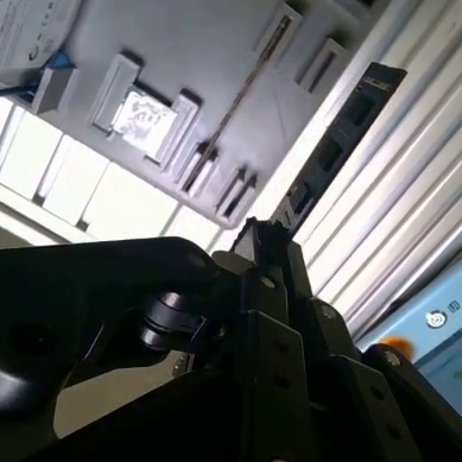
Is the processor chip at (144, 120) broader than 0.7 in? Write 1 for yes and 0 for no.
1
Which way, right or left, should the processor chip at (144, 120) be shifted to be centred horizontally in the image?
right
